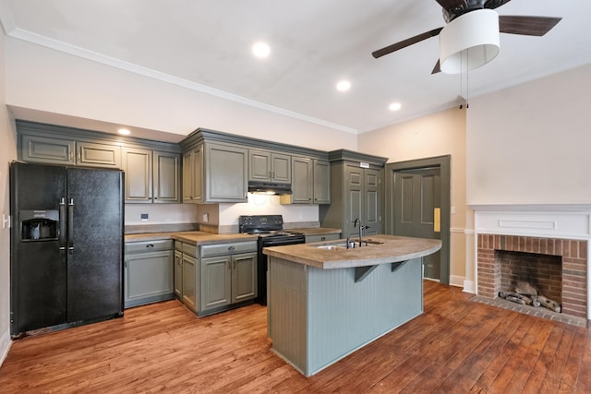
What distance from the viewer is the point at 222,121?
3967 millimetres

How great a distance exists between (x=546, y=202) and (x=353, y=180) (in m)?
2.56

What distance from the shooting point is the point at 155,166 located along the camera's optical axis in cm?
386

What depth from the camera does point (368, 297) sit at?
253 cm

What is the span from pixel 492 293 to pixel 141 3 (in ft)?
16.9

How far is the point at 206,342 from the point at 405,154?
4326 mm

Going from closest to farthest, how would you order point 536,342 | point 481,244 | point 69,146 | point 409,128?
point 536,342, point 69,146, point 481,244, point 409,128

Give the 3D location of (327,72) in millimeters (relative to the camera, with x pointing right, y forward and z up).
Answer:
(388, 3328, 1517)

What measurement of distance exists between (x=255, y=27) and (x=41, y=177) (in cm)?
260

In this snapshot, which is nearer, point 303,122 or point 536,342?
point 536,342

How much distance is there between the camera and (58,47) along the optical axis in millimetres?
2785

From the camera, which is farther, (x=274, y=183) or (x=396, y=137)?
(x=396, y=137)

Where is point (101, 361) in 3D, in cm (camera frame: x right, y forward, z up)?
(-163, 229, -138)

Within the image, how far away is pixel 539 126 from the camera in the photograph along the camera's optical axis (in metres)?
3.42

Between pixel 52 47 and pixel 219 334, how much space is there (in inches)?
132

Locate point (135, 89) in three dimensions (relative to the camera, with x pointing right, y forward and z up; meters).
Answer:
(-1.91, 3.25, 1.28)

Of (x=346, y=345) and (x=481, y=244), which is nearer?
(x=346, y=345)

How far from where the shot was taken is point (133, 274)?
340 centimetres

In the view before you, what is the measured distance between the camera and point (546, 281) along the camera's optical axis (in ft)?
11.8

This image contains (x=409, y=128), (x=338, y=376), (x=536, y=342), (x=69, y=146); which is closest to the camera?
(x=338, y=376)

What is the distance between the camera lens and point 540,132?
11.2 feet

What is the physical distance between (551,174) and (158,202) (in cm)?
509

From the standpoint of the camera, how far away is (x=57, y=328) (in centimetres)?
285
